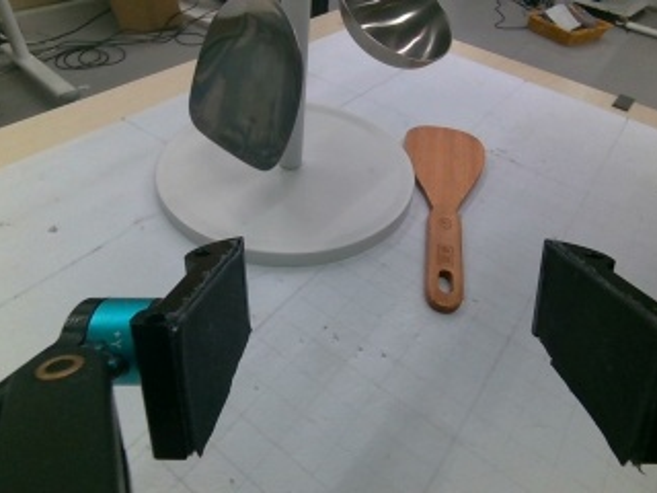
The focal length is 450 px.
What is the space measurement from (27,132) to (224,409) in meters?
0.324

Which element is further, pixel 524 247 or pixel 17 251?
pixel 524 247

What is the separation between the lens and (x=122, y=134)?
1.312ft

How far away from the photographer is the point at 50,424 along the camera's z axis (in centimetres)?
5.4

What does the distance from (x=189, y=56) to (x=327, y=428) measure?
203.7 cm

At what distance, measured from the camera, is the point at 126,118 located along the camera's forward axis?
16.53 inches

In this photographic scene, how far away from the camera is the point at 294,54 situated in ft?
0.790

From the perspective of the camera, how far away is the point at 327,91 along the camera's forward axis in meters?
0.486

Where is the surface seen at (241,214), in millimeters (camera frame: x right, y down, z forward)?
(-62, -23, 324)

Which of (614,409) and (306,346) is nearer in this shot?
(614,409)

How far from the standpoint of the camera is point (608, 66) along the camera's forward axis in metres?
2.227

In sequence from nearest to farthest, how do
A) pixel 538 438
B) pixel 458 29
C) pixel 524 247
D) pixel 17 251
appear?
pixel 538 438 < pixel 17 251 < pixel 524 247 < pixel 458 29

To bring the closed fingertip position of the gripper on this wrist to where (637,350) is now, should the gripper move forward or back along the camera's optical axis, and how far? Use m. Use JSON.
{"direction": "back", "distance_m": 0.044}

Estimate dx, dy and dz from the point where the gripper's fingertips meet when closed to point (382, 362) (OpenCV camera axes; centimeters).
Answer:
(1.7, 6.0, 14.5)

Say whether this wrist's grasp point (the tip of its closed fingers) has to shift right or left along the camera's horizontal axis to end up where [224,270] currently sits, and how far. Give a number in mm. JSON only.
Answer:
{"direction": "left", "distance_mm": 35}

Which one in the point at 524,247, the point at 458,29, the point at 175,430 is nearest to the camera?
the point at 175,430

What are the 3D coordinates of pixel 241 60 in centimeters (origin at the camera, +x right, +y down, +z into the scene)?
(-5.0, -10.7, 25.9)

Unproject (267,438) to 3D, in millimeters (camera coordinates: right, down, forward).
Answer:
(-30, 96, 225)

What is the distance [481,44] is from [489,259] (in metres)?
2.360

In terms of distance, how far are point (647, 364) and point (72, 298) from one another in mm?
293

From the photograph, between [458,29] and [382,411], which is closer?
[382,411]

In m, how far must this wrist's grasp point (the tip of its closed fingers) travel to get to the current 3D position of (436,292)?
0.186

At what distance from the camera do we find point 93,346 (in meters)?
0.075

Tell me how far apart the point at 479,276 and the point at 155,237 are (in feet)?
0.752

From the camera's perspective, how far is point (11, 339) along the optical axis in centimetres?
25.5

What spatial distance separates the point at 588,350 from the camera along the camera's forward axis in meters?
0.083

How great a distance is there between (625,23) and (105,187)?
3338mm
